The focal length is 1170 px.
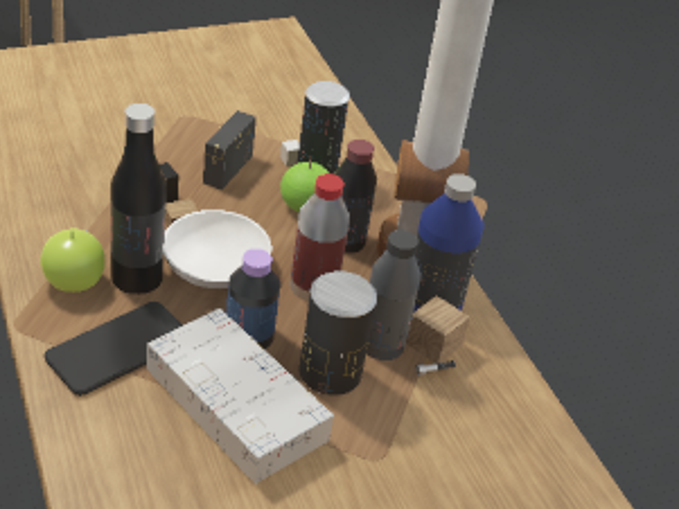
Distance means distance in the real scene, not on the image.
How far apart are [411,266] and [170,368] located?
10.49 inches

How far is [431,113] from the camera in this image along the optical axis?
127.9cm

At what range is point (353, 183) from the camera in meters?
1.346

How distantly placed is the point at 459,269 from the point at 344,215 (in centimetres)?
13.6

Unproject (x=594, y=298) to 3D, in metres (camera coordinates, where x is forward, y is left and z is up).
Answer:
(2.795, -0.573, -0.099)

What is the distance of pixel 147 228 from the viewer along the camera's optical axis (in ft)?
4.104

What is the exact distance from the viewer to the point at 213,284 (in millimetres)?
1298

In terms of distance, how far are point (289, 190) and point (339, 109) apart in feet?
0.375

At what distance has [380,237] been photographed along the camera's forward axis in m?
1.399

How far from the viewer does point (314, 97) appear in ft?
4.646

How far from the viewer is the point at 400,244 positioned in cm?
119.9

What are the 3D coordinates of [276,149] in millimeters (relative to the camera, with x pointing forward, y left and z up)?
(1554, 84, 140)

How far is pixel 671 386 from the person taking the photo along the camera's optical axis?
2611 millimetres

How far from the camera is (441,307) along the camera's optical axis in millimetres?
1294

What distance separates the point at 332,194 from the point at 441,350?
20.1 cm

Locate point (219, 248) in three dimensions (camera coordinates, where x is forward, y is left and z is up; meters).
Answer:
(1.382, 0.141, 0.007)
